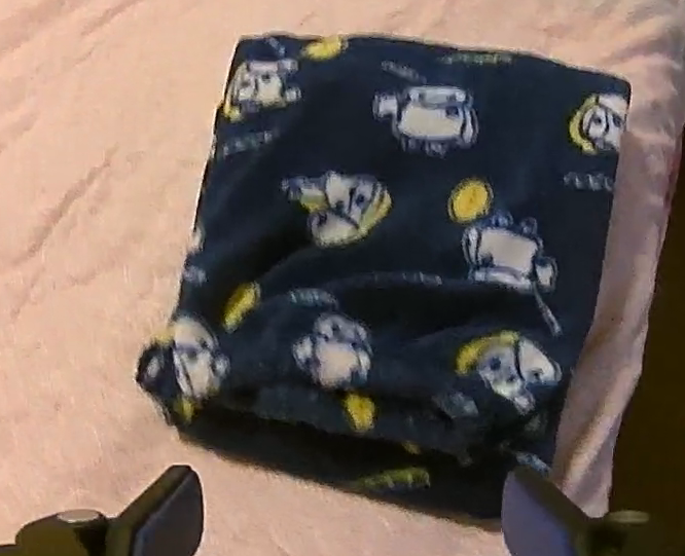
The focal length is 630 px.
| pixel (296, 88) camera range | 0.46m |
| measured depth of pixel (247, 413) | 0.39m |
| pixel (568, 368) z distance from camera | 0.36m |
